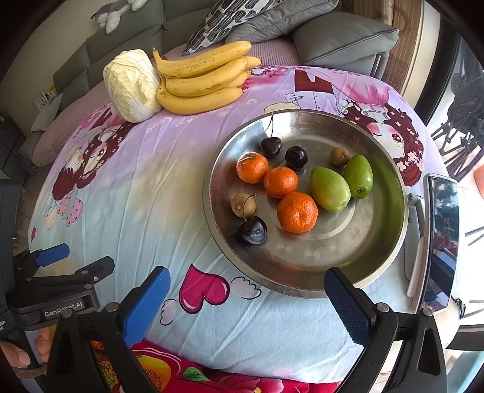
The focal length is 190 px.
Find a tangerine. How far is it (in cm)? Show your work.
Location: (297, 212)
Edges: (297, 191), (297, 233)
Size in the image = 233 - 191 = 42 px
Actual size ≈ 4.0 cm
Depth = focal length × actual size / size in the image = 190 × 4.0 / 42 = 18.1 cm
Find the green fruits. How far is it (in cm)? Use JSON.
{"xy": [330, 189], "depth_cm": 17.2}
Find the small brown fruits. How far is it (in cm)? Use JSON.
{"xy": [243, 206], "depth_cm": 19.2}
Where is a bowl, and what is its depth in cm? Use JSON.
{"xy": [390, 212], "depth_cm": 17.0}
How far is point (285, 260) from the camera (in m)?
0.184
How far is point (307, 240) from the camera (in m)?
0.190
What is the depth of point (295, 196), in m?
0.175
